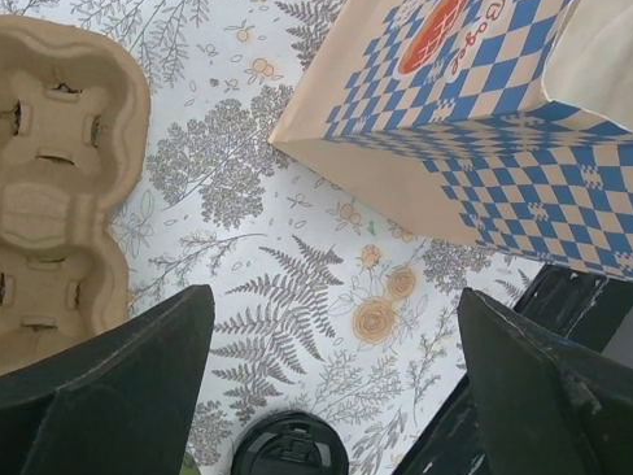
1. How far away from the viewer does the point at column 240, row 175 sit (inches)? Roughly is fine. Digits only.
15
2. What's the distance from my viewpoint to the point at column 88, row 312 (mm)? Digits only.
320
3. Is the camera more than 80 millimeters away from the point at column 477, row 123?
Yep.
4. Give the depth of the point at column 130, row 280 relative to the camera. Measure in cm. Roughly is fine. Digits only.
37
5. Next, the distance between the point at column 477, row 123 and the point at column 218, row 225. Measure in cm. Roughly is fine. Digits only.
26
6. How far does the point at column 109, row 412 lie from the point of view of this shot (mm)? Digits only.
86
